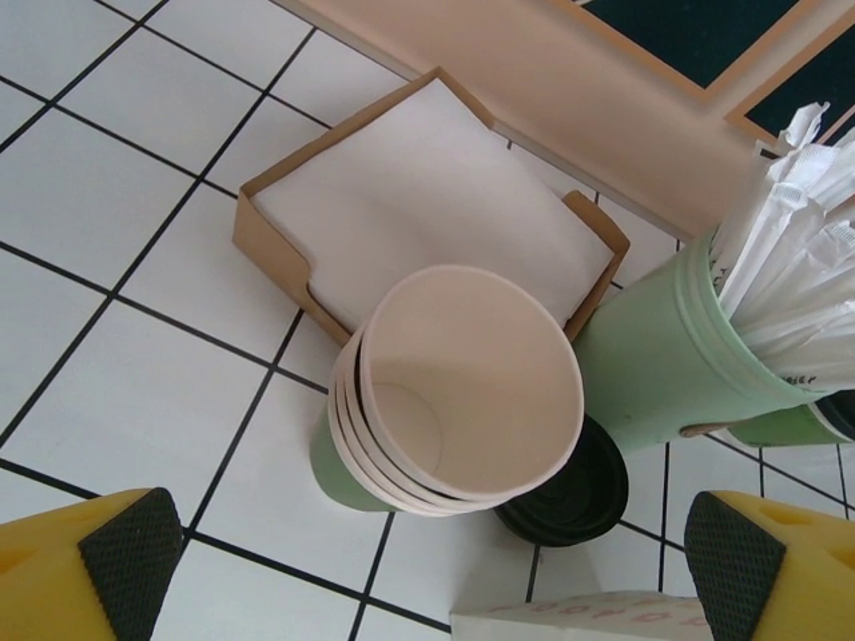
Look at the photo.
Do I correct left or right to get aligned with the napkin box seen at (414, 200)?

Left

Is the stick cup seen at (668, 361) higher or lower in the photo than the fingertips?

Higher

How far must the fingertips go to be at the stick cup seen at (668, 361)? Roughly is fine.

24 cm

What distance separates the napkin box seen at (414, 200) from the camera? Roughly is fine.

36 cm

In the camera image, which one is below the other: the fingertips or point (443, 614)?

Point (443, 614)

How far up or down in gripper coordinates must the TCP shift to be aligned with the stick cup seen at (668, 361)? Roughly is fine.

Down by 8 cm

